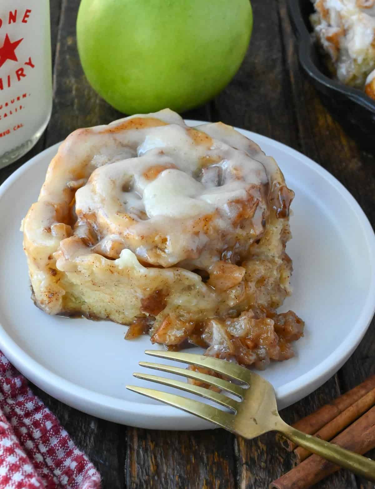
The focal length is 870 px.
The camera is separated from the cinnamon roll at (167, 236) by 30.8 centimetres.
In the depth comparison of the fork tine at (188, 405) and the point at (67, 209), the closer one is the fork tine at (188, 405).
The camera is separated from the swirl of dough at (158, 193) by 31.8 centimetres.
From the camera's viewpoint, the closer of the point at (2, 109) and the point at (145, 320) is the point at (145, 320).
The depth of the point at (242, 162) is 33.6 centimetres.
